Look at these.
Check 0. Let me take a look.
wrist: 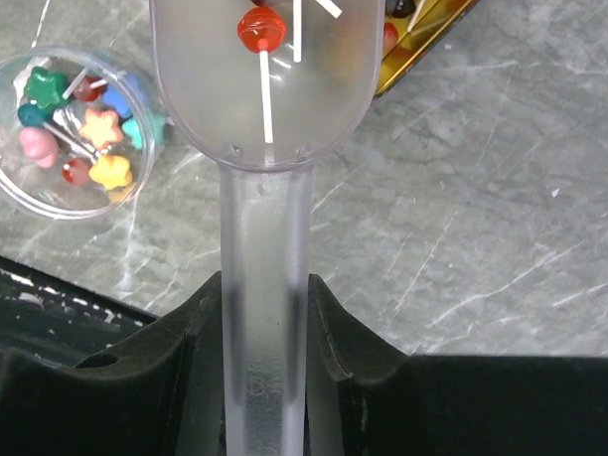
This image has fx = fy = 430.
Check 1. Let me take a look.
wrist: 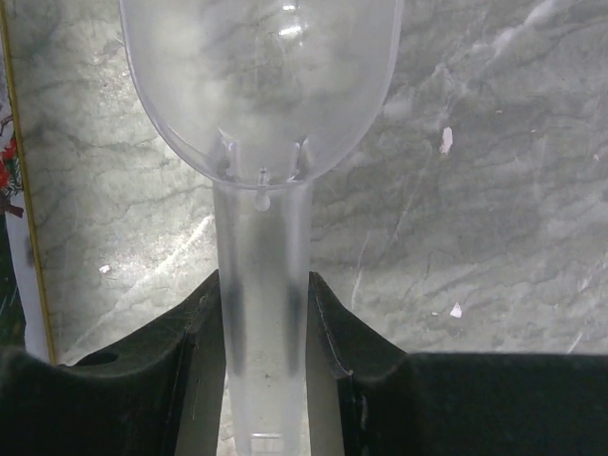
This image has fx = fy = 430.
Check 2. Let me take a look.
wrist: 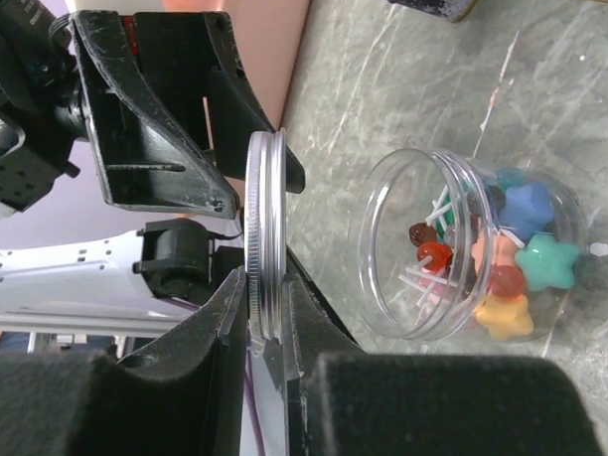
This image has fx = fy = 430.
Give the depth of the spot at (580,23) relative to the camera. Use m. 0.188 m.
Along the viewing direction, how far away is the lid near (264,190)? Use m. 0.137 m.
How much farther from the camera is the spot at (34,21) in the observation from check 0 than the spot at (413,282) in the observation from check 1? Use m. 0.064 m.
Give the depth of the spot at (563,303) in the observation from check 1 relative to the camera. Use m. 0.168 m.
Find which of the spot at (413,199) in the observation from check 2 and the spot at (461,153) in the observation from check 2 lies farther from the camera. The spot at (413,199) in the observation from check 2.
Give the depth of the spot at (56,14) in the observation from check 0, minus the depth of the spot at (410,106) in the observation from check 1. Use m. 0.090 m.
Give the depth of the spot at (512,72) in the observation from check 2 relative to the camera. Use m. 0.220 m.
